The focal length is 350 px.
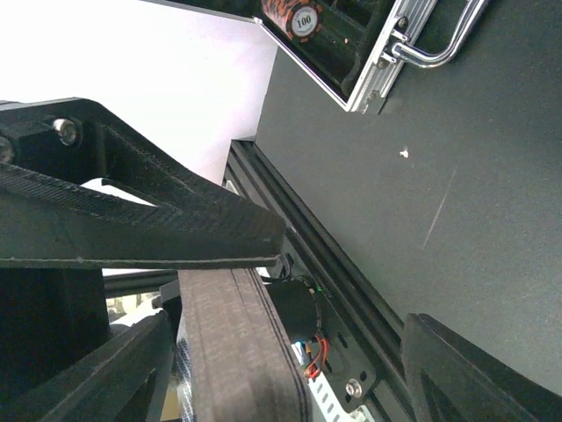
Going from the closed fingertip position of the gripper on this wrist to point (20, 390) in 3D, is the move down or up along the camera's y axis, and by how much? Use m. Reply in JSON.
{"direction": "down", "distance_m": 0.020}

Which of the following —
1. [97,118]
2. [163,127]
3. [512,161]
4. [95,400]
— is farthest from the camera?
[163,127]

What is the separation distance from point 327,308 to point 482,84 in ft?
0.73

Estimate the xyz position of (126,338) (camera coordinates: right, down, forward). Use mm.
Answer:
(-33, 27, 74)

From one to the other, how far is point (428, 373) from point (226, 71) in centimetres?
48.8

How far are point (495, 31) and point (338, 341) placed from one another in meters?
0.27

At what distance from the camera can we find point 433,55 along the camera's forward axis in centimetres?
22.0

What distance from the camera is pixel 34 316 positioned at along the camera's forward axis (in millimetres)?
102

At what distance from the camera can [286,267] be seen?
0.39 m

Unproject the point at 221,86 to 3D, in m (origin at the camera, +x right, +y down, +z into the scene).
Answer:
(-0.082, -0.184, 0.503)

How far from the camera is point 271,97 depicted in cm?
44.5

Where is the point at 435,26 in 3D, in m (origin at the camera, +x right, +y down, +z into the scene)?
(0.107, -0.125, 0.230)

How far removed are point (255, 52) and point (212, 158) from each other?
180 millimetres

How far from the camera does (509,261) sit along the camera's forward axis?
0.647 ft

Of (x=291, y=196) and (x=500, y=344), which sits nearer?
(x=500, y=344)

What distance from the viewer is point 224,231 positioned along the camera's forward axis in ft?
0.24

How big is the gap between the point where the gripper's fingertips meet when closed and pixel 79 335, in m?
0.08

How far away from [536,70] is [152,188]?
20.6 cm

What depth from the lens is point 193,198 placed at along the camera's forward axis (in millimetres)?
86

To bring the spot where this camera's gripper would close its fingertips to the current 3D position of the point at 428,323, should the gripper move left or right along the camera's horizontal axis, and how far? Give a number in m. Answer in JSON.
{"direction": "right", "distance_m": 0.034}

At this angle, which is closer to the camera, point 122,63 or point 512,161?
point 512,161

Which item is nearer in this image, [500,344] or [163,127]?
[500,344]

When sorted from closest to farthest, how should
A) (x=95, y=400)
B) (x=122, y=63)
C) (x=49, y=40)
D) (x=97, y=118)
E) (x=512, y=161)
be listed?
(x=95, y=400) → (x=97, y=118) → (x=512, y=161) → (x=49, y=40) → (x=122, y=63)

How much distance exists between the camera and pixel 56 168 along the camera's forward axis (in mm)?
91

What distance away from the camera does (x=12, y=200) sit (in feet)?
0.20

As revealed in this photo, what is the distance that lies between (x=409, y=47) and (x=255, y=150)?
0.30m

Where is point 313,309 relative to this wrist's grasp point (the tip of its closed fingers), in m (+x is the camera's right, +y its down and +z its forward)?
(0.032, 0.063, 0.242)
